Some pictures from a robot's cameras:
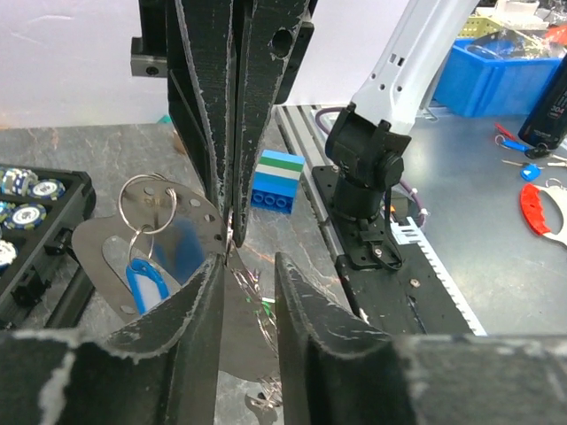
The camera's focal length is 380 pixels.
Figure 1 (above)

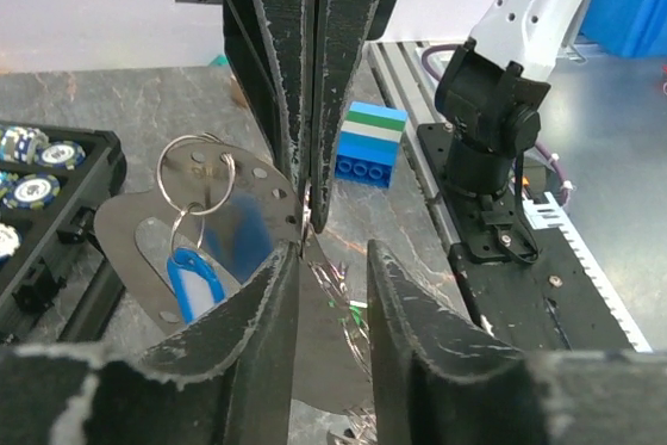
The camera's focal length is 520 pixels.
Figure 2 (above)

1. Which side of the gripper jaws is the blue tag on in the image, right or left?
left
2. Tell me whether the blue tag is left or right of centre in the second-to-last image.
left
